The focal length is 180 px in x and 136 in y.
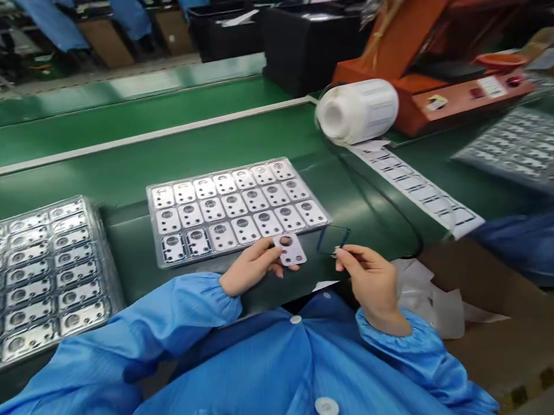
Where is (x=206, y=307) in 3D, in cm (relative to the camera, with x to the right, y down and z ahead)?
(-9.0, 16.6, 22.1)

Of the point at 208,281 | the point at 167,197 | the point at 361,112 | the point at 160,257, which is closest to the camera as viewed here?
the point at 208,281

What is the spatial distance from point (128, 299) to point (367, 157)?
628 millimetres

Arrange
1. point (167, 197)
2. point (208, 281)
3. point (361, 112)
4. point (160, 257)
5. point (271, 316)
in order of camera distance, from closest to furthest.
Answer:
point (208, 281)
point (160, 257)
point (271, 316)
point (167, 197)
point (361, 112)

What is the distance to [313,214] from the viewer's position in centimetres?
36.1

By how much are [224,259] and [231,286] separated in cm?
10.1

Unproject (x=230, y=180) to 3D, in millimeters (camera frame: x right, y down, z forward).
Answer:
(-103, -77, 395)

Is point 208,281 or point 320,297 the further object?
point 320,297

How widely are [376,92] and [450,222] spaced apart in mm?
372

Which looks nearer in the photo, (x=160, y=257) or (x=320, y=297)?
(x=160, y=257)

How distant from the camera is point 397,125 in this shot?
1.574ft

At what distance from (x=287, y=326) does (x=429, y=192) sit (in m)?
0.454

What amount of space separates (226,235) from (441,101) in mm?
589

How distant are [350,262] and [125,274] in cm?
38.2

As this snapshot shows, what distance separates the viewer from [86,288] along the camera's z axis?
0.263m

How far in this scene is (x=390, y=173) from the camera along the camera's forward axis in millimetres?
457

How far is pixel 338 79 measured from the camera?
0.557 metres

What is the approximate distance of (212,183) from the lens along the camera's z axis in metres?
0.390

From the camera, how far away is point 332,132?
488 mm

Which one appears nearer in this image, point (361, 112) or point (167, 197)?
point (167, 197)

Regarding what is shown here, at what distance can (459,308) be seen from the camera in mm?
701

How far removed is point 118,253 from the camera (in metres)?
0.318

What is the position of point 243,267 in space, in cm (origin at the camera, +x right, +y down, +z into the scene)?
(-4.8, 11.3, 25.5)
